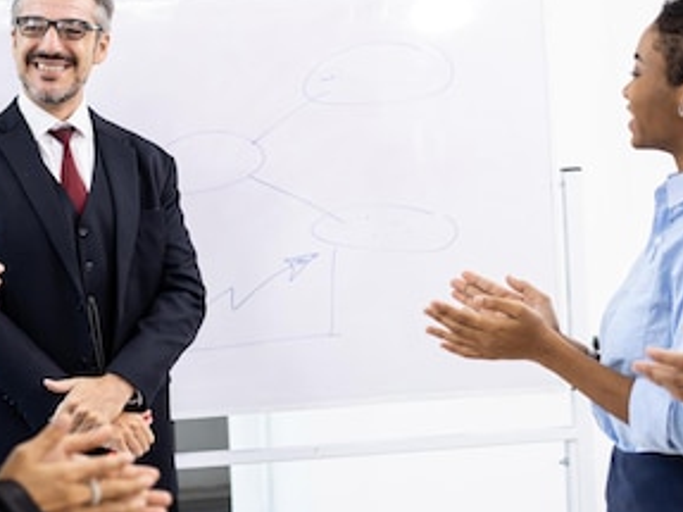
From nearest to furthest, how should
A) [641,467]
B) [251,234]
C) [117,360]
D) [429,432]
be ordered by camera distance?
[641,467] → [117,360] → [251,234] → [429,432]

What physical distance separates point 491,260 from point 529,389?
30 centimetres

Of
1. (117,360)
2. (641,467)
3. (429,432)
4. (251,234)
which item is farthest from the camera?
(429,432)

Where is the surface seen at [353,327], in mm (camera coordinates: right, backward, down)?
(26, -3474, 155)

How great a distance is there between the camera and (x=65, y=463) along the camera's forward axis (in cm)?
145

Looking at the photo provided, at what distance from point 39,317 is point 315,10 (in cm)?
98

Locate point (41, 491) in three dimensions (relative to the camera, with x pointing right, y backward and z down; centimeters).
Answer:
(-27, -143, 21)

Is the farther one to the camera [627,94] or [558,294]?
[558,294]

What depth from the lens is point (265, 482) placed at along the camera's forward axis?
4.54 m

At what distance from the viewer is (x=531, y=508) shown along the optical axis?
13.4ft

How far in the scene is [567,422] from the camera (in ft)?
13.5

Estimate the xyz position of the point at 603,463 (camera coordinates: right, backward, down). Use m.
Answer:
(0.68, -4.12, 0.54)

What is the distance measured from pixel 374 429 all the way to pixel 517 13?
46.0 inches

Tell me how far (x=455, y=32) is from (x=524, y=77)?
0.60ft

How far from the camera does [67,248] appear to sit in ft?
9.48

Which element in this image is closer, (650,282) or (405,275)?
(650,282)

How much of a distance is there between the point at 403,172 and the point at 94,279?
2.79 feet

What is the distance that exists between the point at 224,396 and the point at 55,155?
28.4 inches

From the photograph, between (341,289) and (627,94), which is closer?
(627,94)

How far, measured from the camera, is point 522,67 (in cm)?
351

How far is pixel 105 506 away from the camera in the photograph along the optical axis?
57.8 inches

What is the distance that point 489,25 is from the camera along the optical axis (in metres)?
3.51

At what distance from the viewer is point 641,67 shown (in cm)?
237
